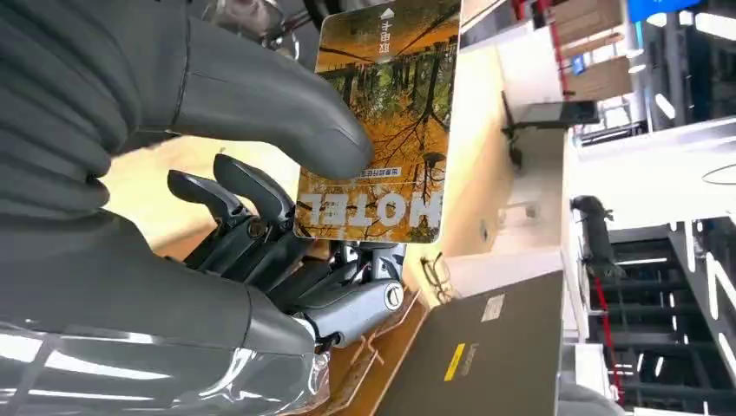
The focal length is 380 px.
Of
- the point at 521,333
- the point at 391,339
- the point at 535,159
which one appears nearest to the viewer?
the point at 391,339

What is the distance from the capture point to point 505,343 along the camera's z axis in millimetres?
489

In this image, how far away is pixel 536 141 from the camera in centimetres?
176.6

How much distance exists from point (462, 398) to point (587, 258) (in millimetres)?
567

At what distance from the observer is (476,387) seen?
441mm

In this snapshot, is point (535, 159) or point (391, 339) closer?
point (391, 339)

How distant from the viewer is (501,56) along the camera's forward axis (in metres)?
1.857

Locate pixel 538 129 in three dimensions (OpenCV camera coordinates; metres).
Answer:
(0.820, -0.393, 1.800)

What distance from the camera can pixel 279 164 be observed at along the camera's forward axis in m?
0.438

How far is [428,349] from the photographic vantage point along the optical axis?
569mm

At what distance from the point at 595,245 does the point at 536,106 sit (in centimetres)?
124.4

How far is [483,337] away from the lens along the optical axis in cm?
52.5

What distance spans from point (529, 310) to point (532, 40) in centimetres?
168.6

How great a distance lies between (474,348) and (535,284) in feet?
0.503

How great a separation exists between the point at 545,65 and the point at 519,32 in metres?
0.203

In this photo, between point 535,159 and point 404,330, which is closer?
point 404,330

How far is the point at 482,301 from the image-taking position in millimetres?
622

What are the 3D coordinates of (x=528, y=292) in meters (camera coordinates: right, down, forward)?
(0.245, 0.126, 0.574)

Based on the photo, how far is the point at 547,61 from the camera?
1.805m

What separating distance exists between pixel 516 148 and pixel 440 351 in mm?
1474

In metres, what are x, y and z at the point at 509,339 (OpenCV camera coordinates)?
(0.187, 0.169, 0.492)

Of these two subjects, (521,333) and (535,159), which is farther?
(535,159)

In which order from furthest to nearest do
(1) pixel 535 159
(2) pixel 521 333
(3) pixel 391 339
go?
1. (1) pixel 535 159
2. (2) pixel 521 333
3. (3) pixel 391 339
